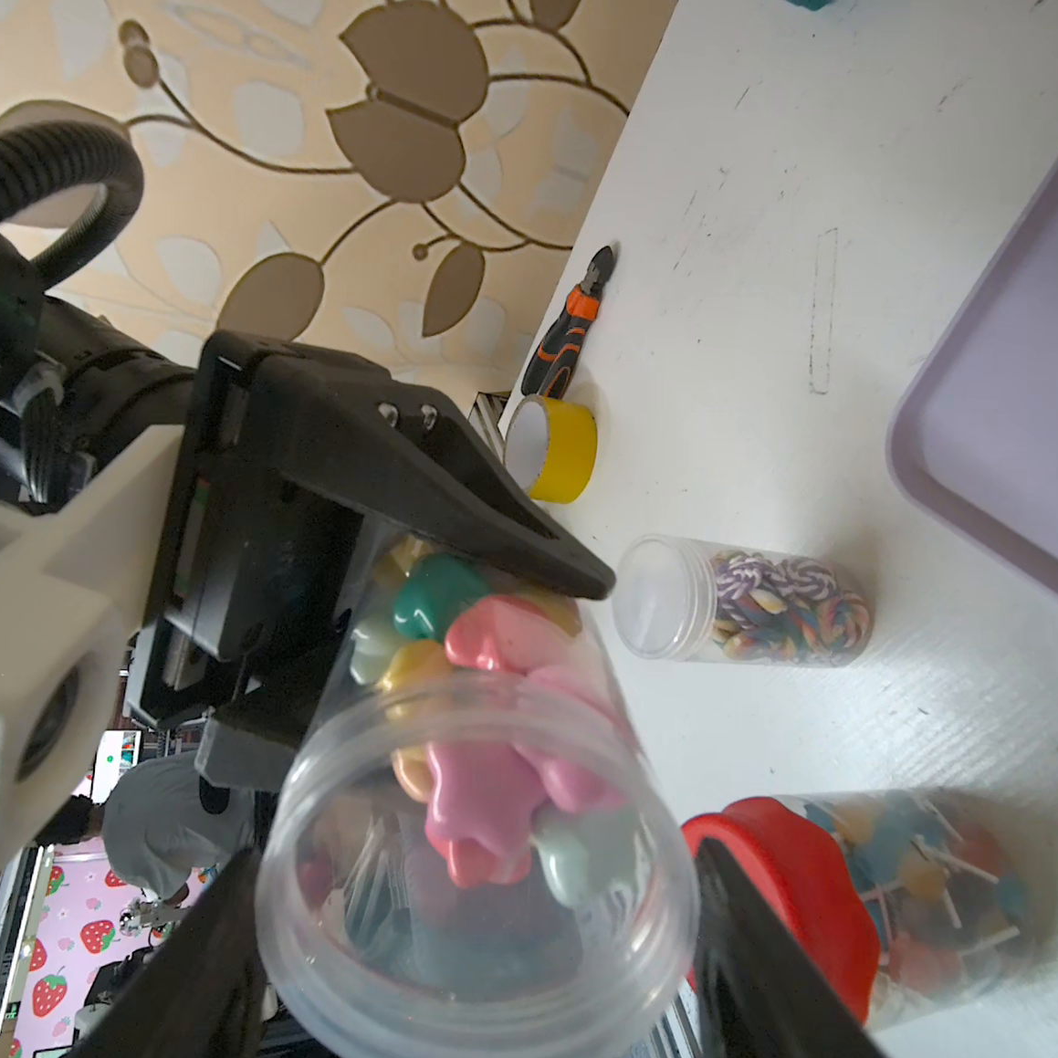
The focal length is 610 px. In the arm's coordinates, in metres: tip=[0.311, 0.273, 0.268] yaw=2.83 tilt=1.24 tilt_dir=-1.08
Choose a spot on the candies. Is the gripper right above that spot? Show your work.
Candies: at (491, 806)
Where the gripper would land: (488, 882)
Gap right in the picture ≈ 0.005 m
Gap up in the picture ≈ 0.011 m
Picture right, in the arm's axes = (cos(yaw), sin(yaw)) = (cos(2.83), sin(2.83)) = (-0.952, 0.307)
Picture up, in the arm's axes = (-sin(yaw), cos(yaw)) = (-0.307, -0.952)
Move = gap right × picture right + gap up × picture up = 0.005 × (-0.952, 0.307) + 0.011 × (-0.307, -0.952) = (-0.008, -0.009) m
Target = tip + move = (0.311, 0.273) + (-0.008, -0.009) = (0.303, 0.264) m
Length of the move = √((-0.008)² + (-0.009)²) = 0.012 m
Lined up (within 0.02 m)? 0.012 < 0.02, so yes
